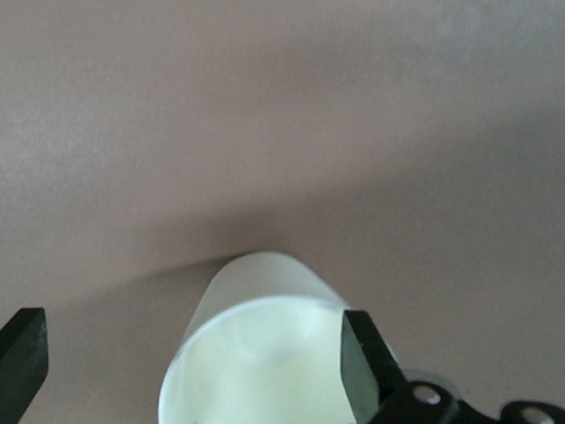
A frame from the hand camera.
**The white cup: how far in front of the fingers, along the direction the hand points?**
Approx. 5.9 centimeters.

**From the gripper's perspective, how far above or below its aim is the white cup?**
Down: 4.9 centimeters.

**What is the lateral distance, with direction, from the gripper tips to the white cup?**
Right: 2.3 centimeters.

